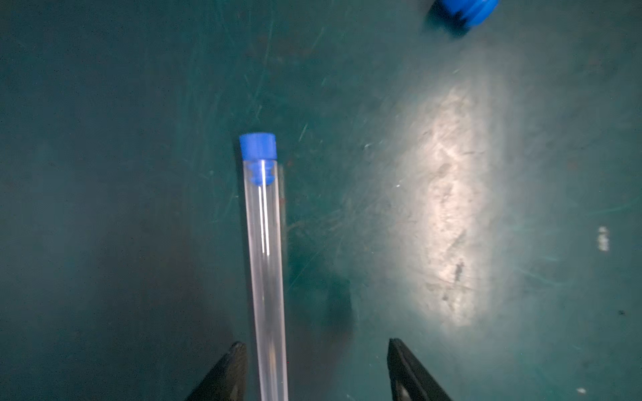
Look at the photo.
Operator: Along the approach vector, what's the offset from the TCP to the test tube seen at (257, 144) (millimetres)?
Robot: approximately 37 millimetres
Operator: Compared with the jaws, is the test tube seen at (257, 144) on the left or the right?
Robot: left
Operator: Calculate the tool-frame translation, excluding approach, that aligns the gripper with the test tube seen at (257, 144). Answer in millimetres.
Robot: 25 millimetres to the left, then 71 millimetres up
